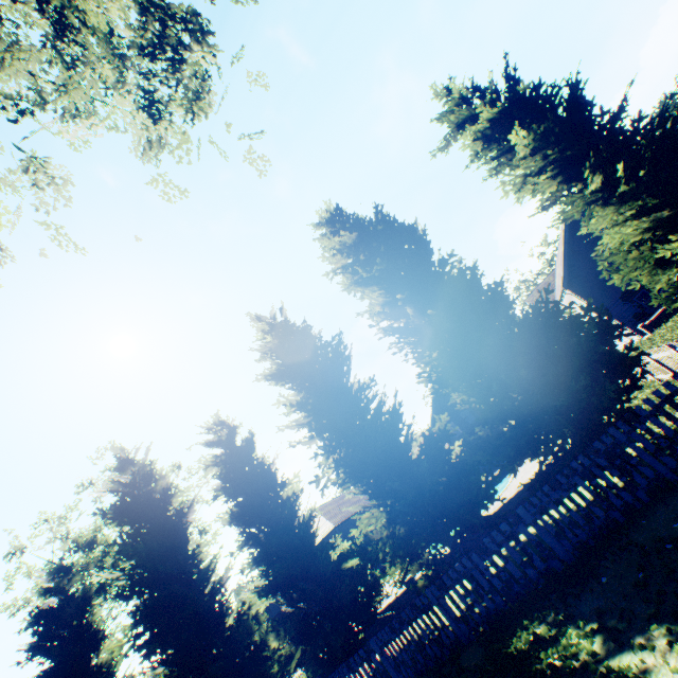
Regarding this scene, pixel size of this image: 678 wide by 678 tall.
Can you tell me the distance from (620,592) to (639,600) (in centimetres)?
44

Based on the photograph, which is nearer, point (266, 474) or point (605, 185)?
point (605, 185)

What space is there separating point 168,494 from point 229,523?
6.35 metres

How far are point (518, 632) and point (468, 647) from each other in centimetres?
182

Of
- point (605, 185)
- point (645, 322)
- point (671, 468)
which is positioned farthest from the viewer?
point (645, 322)

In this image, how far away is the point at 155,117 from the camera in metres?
8.01

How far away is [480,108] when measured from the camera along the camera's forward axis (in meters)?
11.3

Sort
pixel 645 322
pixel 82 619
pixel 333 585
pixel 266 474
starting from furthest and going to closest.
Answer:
pixel 645 322
pixel 82 619
pixel 266 474
pixel 333 585

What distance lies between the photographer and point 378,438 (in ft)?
39.3

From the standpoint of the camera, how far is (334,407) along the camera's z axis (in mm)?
12289

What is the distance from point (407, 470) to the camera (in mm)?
11883

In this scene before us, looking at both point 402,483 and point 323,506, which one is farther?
point 323,506

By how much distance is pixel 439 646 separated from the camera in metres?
8.53

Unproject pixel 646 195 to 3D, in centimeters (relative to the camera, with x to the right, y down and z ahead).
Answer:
(796, -371, 877)

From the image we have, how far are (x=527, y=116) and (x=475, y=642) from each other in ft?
47.8

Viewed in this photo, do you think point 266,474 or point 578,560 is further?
point 266,474

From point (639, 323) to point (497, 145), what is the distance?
2510 centimetres

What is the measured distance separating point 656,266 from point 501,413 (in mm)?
6898

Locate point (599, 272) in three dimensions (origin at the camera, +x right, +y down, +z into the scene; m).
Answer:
(24.79, -6.31, 32.31)

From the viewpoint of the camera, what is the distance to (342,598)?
34.7ft

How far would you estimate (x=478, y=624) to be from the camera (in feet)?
24.5

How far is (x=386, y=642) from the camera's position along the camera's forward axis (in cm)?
840

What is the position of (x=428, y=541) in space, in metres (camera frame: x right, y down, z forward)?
(2.69, 6.11, 10.20)
